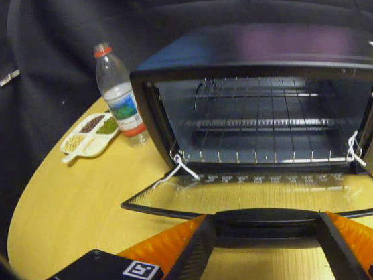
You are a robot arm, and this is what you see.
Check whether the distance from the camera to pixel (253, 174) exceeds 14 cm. Yes
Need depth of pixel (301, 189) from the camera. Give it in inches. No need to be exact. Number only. 10
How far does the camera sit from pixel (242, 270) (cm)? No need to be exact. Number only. 20
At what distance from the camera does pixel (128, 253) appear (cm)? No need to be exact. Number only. 10
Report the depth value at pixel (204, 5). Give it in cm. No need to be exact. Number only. 53
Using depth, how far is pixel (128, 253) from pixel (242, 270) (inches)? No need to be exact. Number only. 7
